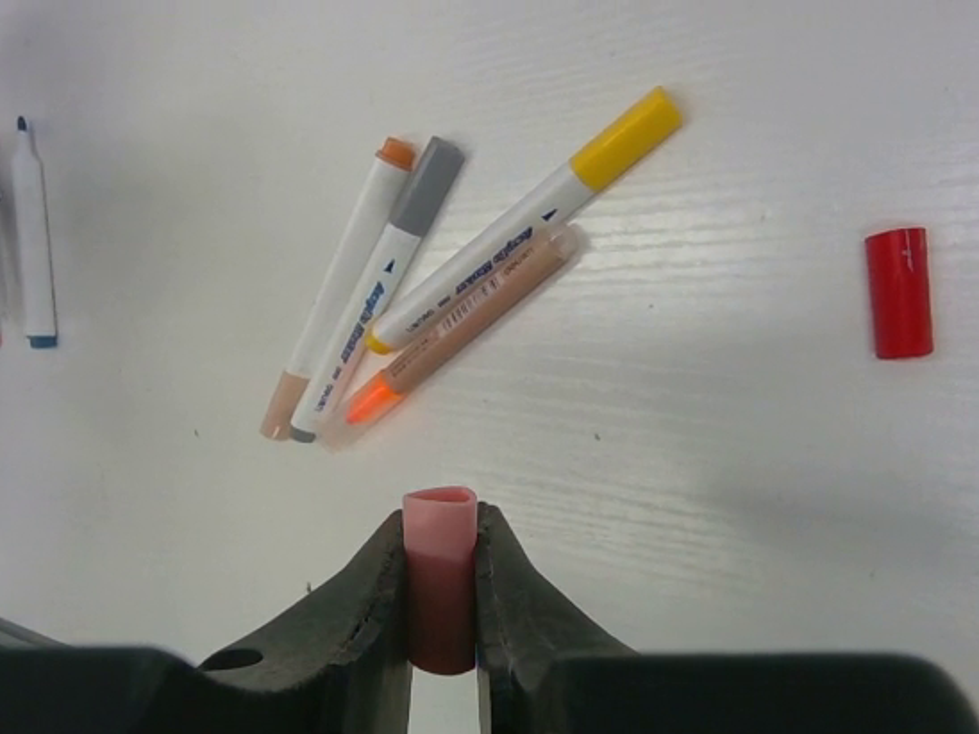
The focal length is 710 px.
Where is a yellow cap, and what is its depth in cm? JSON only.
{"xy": [652, 120], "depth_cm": 18.9}
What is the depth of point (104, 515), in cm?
36.1
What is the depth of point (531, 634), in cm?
8.1
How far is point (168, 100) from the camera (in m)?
0.293
